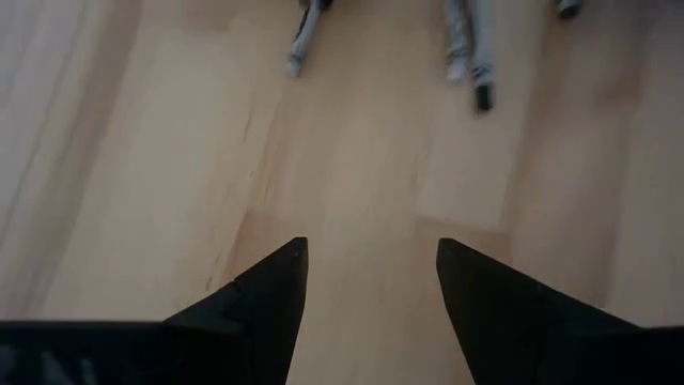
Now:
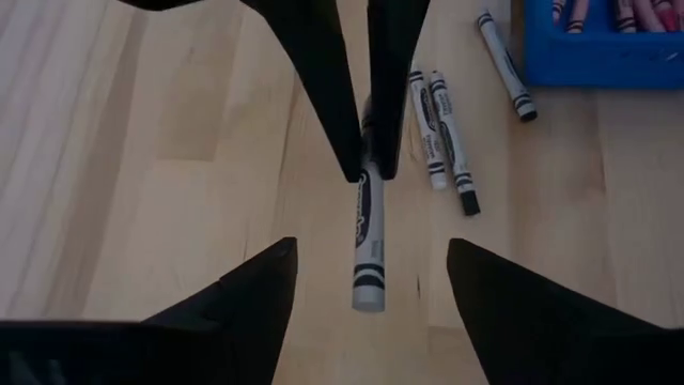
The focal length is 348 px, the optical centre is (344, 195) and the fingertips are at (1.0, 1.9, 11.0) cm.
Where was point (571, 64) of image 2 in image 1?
out of view
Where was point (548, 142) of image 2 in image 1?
[586, 43]
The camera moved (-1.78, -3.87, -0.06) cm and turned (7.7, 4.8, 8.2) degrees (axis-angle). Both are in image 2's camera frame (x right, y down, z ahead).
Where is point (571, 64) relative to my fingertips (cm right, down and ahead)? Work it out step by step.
Same point in image 1: out of view, so can't triangulate
Depth by eye ≈ 17.3 cm
Right of the camera = (x - centre x) × depth / focal length = (571 - 344) × 17.3 / 348 = 11.3 cm
Down from the camera = (y - centre y) × depth / focal length = (64 - 195) × 17.3 / 348 = -6.5 cm
From the fingertips = (right, down, depth) - fingertips = (11.3, -6.5, 17.3) - (1.0, 1.9, 11.0) = (10.3, -8.4, 6.3) cm
Between the fingers? no
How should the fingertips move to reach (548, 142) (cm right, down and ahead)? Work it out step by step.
Same point in image 1: (586, 43)
Lens distortion: small
With the camera's turn undone = (586, 43) rotated by (-7.7, -4.8, -8.2) degrees = (516, 74)
Parallax in y = 74 - 142 = -68 px
Pixels from centre = 74 - 195 = -121 px
Depth = (focal length × move down - pixels from centre × move ahead) / parallax = (348 × (-3.87) - (-121) × (-0.06)) / (-68) = (-1346.76 - 7.26) / (-68) = -1354.02 / (-68) = 19.9 cm
Right of the camera ≈ 11.8 cm
Down from the camera ≈ -3.1 cm
From the fingertips = (right, down, depth) - fingertips = (11.8, -3.1, 19.9) - (1.0, 1.9, 11.0) = (10.8, -5.0, 8.9) cm
Between the fingers? no
